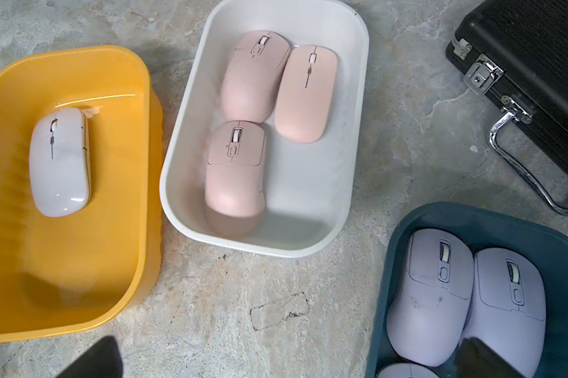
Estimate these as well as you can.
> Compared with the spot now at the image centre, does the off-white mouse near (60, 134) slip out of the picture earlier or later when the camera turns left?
Later
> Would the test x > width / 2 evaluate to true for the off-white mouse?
No
